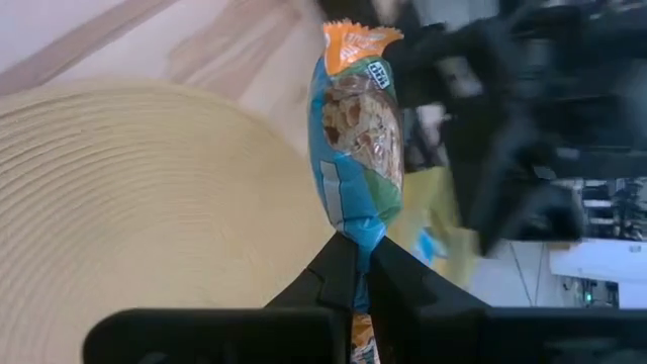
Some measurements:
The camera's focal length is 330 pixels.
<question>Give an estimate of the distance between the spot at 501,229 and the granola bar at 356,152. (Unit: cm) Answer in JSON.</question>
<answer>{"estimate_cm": 16.6}</answer>
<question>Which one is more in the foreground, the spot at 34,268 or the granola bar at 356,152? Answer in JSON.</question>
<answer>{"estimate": "granola bar at 356,152"}</answer>
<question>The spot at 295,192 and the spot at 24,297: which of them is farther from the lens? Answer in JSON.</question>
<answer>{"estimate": "spot at 295,192"}</answer>
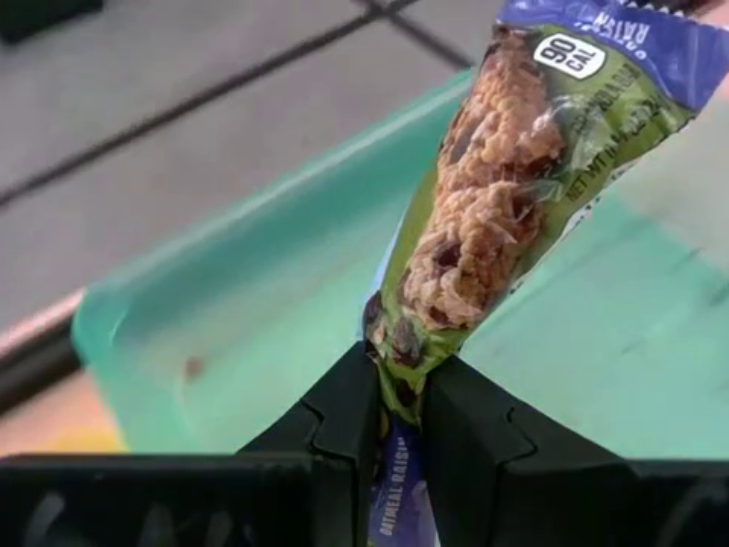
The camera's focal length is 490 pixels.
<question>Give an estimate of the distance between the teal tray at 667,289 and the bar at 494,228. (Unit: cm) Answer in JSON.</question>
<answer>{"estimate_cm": 18.9}</answer>
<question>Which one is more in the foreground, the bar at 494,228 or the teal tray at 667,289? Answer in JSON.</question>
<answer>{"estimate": "bar"}</answer>
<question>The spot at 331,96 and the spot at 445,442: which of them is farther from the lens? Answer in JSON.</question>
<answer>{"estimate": "spot at 331,96"}</answer>
